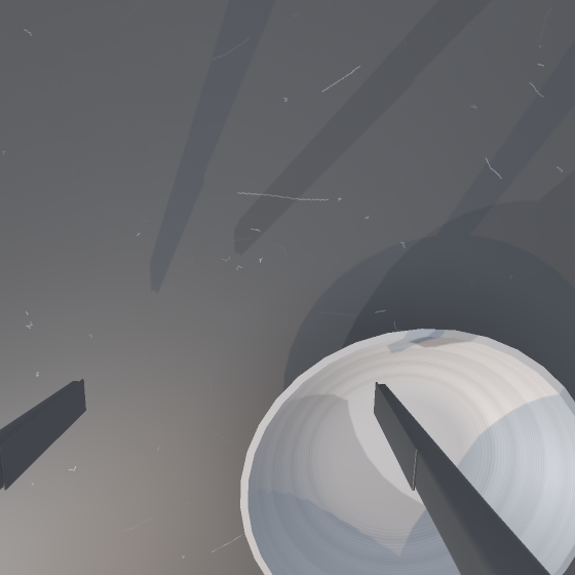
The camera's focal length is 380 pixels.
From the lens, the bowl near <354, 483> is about 0.182 meters away.
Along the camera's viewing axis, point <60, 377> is 0.177 meters out.
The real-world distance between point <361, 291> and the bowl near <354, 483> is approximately 0.093 meters.
